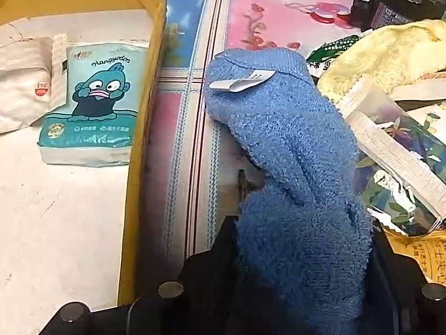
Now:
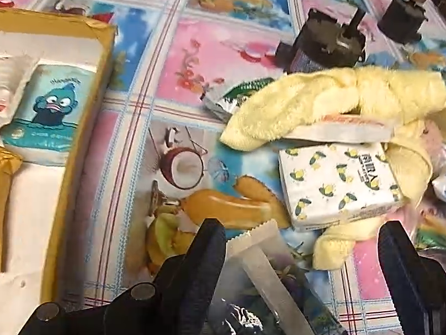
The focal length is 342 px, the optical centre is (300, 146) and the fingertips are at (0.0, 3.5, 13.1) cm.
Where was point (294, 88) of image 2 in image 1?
[386, 44]
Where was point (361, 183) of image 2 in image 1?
out of view
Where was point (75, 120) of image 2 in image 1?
[131, 106]
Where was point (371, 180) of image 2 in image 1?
out of view
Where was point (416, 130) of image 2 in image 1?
out of view
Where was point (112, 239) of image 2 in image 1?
[196, 245]
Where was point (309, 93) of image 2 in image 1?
[405, 47]
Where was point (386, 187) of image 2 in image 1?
out of view
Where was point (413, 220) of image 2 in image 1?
out of view
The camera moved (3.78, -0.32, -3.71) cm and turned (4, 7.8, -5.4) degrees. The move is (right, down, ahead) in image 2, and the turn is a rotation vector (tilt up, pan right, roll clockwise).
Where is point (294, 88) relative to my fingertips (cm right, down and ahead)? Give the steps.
Match in image 1: (386, 44)
Lens distortion: too large to triangulate
Depth ≈ 25.9 cm
Right of the camera = (x - centre x) * depth / focal length = (294 - 300) * 25.9 / 342 = -0.5 cm
Down from the camera = (y - centre y) * depth / focal length = (88 - 146) * 25.9 / 342 = -4.4 cm
Offset = (right, down, depth) - fingertips = (-0.5, -4.4, 25.9) - (0.0, 3.5, 13.1) = (-0.5, -7.9, 12.8) cm
If I closed now, would that point be between the fingertips? no
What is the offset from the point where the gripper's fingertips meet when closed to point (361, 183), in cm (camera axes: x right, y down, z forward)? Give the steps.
Match in image 1: out of view, so can't triangulate
Depth ≈ 21.7 cm
Right of the camera = (x - centre x) * depth / focal length = (361 - 300) * 21.7 / 342 = 3.9 cm
Down from the camera = (y - centre y) * depth / focal length = (183 - 146) * 21.7 / 342 = 2.3 cm
Offset = (right, down, depth) - fingertips = (3.9, 2.3, 21.7) - (0.0, 3.5, 13.1) = (3.9, -1.2, 8.6) cm
If I closed now, would that point be between the fingertips? no
